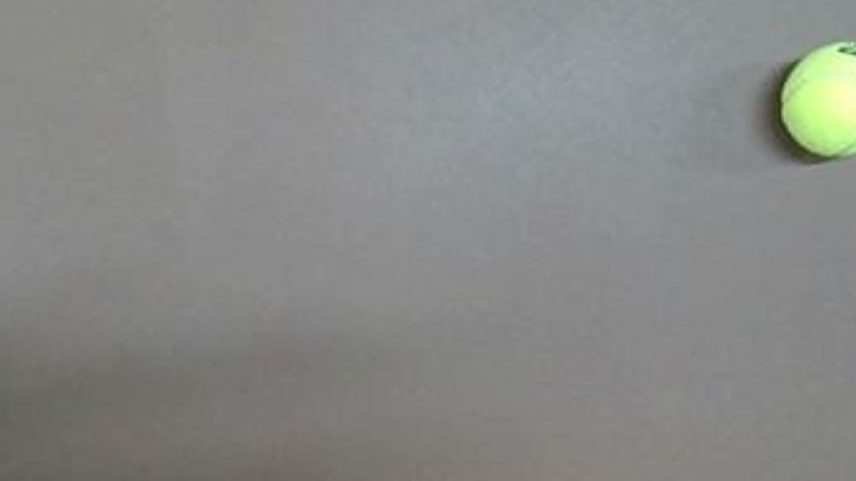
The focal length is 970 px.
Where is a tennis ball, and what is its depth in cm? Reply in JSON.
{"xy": [847, 85], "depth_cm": 56.0}
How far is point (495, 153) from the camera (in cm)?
62.3
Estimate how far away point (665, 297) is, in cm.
63.7
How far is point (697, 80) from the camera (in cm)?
61.4
